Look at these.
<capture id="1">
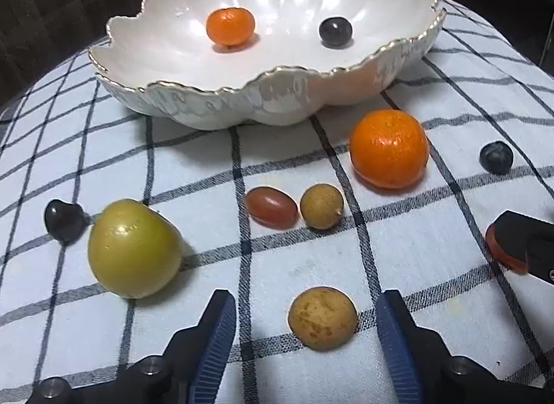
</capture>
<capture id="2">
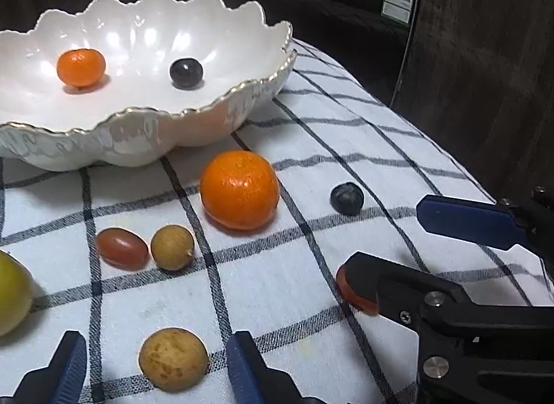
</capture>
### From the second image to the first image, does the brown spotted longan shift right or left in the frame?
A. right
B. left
A

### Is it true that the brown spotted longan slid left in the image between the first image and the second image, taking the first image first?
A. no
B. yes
B

